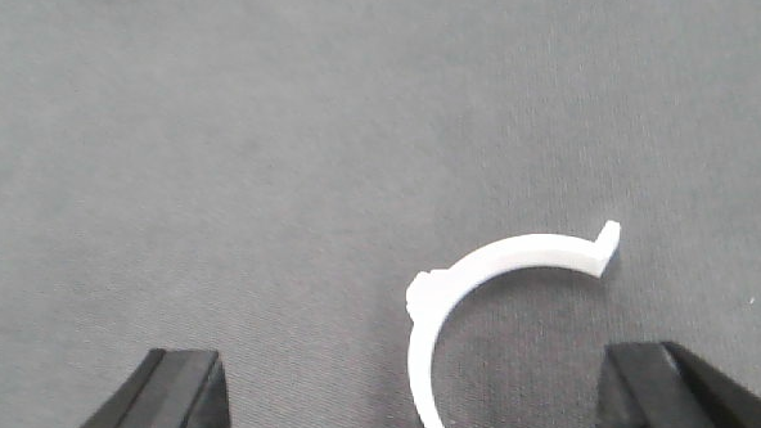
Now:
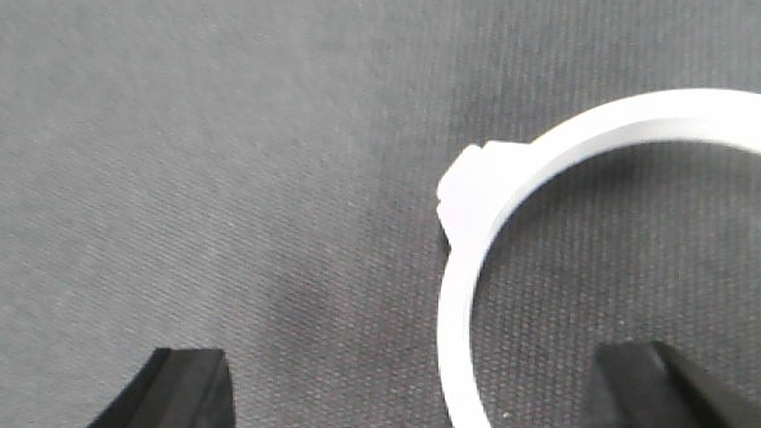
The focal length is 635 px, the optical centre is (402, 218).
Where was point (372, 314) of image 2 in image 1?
[372, 374]
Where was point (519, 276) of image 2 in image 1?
[456, 344]
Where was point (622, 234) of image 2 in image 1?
[510, 316]
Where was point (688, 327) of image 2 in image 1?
[548, 361]
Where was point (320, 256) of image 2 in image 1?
[340, 344]
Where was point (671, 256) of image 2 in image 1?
[536, 325]
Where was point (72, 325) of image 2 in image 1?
hidden
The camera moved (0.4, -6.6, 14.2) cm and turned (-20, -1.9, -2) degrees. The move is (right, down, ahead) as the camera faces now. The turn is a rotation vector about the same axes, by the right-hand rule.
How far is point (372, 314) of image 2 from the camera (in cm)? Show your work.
Same point in image 1: (372, 374)
Lens distortion: small
With the camera's turn undone = (372, 374) rotated by (20, 1.9, 2) degrees = (392, 148)
Parallax in y = 148 - 314 = -166 px
Pixels from centre = 148 - 218 = -70 px
Depth = (focal length × move down - pixels from centre × move ahead) / parallax = (635 × (-6.6) - (-70) × 14.2) / (-166) = (-4191 - (-994)) / (-166) = -3197 / (-166) = 19.3 cm
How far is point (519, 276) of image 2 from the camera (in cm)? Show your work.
Same point in image 1: (456, 344)
Lens distortion: small
With the camera's turn undone = (456, 344) rotated by (20, 1.9, 2) degrees = (476, 122)
Parallax in y = 122 - 276 = -154 px
Pixels from centre = 122 - 218 = -96 px
Depth = (focal length × move down - pixels from centre × move ahead) / parallax = (635 × (-6.6) - (-96) × 14.2) / (-154) = (-4191 - (-1363.2)) / (-154) = -2827.8 / (-154) = 18.4 cm
